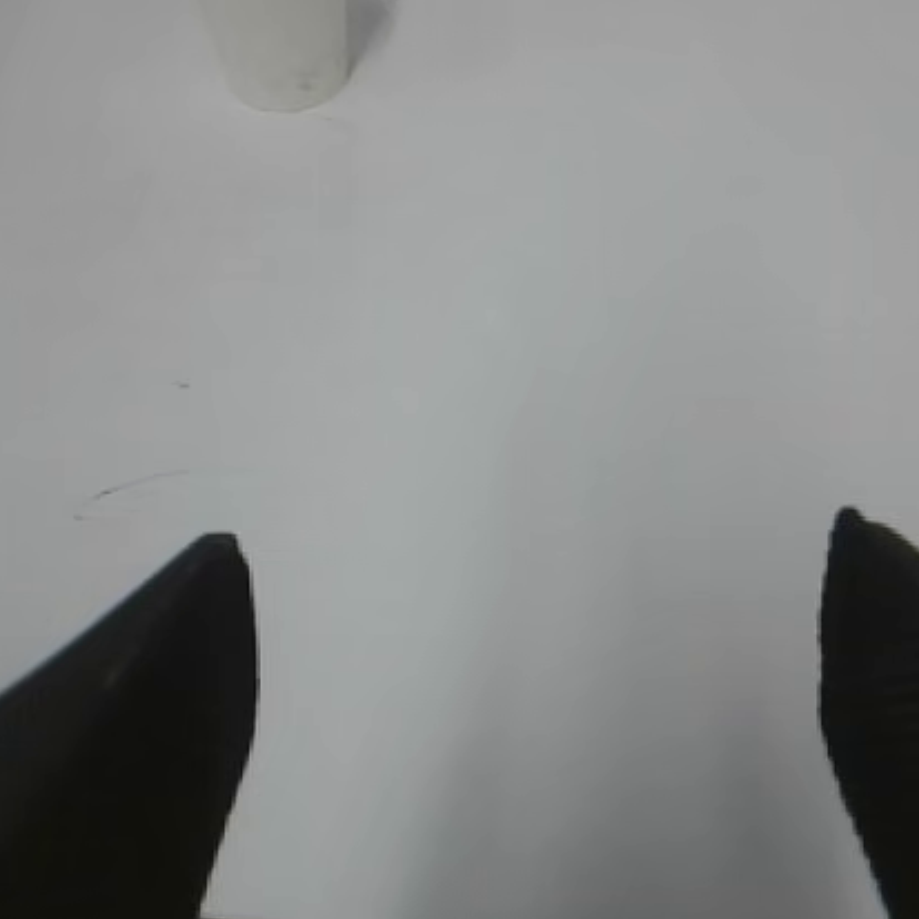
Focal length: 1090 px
Find the depth of the cup.
It's 43.5 cm away.
Before grasping, in my camera's picture, do I need to go up or down to point straight at the cup?
It has to go up to point at the cup.
What left-right shift would put the TCP in line with the cup?
About 9.6 cm left, I think.
